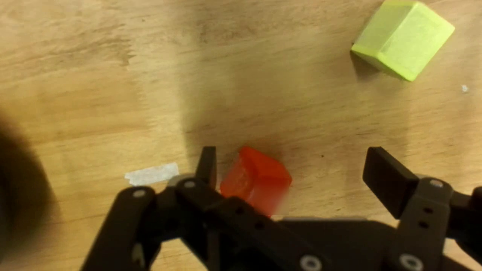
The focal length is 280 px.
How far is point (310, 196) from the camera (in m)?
0.22
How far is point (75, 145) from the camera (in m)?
0.20
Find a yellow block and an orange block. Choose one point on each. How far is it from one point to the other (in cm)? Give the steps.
Yellow block: at (408, 41), depth ~ 15.4 cm
Orange block: at (265, 169), depth ~ 17.2 cm
Difference in the image plane ~ 10.8 cm
Depth difference = 17.2 - 15.4 = 1.8 cm
Distance = sqrt(difference in the image plane**2 + depth difference**2) = sqrt(10.8**2 + 1.8**2) = 10.9 cm
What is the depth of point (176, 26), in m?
0.18
